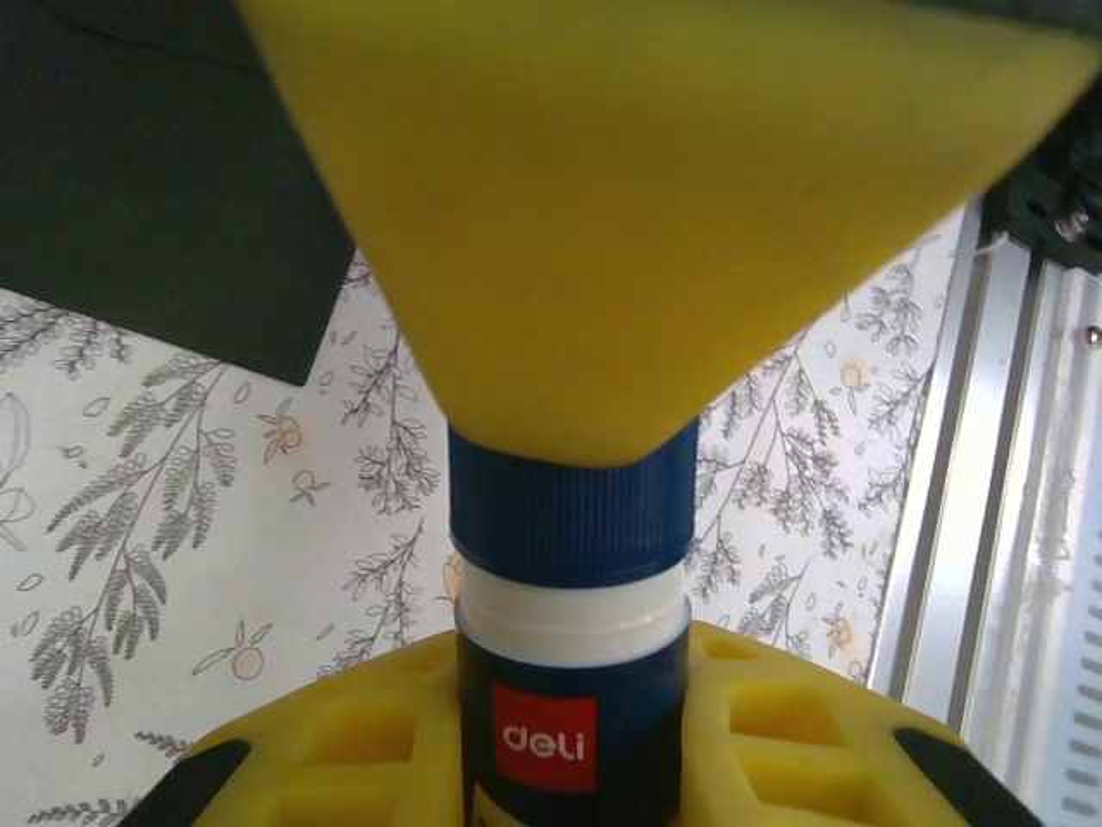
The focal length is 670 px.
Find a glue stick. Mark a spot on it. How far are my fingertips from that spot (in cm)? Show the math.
Where the fingertips would meet: at (569, 660), depth: about 9.4 cm
Glue stick: at (574, 629), depth: about 6.1 cm
Ahead = object depth - fingertip depth = 6.1 - 9.4 = -3.3 cm
Right of the fingertips: about 0.0 cm
Down from the fingertips: about -1.5 cm
Total distance = sqrt(ahead^2 + right^2 + down^2) = sqrt((-3.3)^2 + 0.0^2 + (-1.5)^2) = 3.6 cm
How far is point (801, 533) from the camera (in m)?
0.243
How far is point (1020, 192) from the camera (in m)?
0.285
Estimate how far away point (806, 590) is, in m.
0.241
